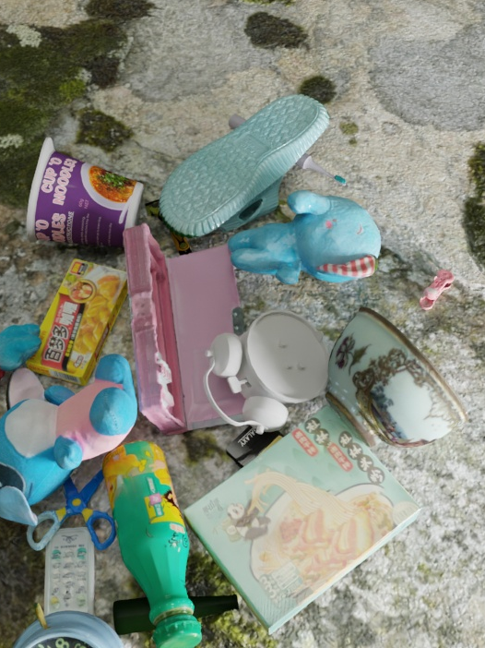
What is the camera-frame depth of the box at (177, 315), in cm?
95.5
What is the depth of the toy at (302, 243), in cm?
100.3
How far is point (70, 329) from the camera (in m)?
1.00
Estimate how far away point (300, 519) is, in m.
0.83
